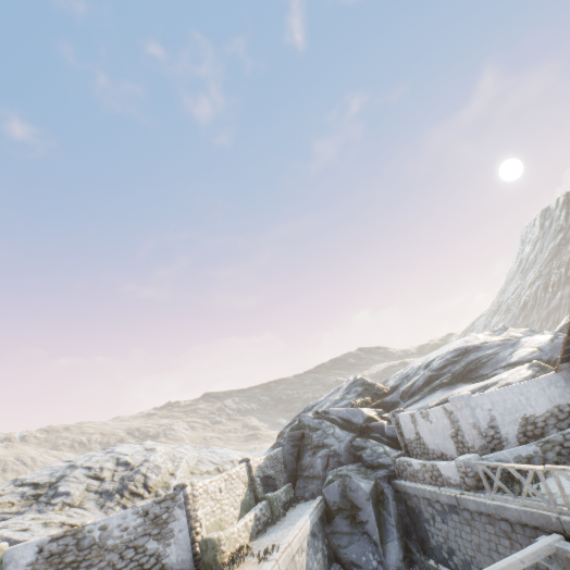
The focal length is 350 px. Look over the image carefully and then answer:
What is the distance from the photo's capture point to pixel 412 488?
49.1 ft

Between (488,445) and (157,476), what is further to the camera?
(157,476)

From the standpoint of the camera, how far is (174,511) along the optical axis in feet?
42.8

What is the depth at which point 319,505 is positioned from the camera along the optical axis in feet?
56.3

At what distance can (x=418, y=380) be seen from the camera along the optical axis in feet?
90.6

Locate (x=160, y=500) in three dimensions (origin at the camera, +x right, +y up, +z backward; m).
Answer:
(-4.66, -8.26, -13.09)

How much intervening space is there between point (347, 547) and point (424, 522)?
12.9 feet

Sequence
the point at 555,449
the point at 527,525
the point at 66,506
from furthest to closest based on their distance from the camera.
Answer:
1. the point at 66,506
2. the point at 555,449
3. the point at 527,525

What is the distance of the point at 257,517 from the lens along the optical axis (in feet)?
52.6

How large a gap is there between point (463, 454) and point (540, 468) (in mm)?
5314

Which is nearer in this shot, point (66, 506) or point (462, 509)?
point (462, 509)

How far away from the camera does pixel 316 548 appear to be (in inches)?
575

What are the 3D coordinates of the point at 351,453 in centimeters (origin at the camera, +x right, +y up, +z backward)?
(394, -985, -1938)

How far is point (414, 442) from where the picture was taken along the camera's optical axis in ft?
54.6

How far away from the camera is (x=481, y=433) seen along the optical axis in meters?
12.3

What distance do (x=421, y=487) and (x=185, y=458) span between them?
55.6ft

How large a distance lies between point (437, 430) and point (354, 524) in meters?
6.63

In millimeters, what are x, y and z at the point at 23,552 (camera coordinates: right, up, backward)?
(-8505, -8818, -11537)

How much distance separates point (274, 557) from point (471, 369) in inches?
825

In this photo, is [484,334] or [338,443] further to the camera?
[484,334]

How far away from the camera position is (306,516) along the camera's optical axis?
15288 mm

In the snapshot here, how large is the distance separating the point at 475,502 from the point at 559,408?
523cm

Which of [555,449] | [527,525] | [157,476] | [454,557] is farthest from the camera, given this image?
[157,476]
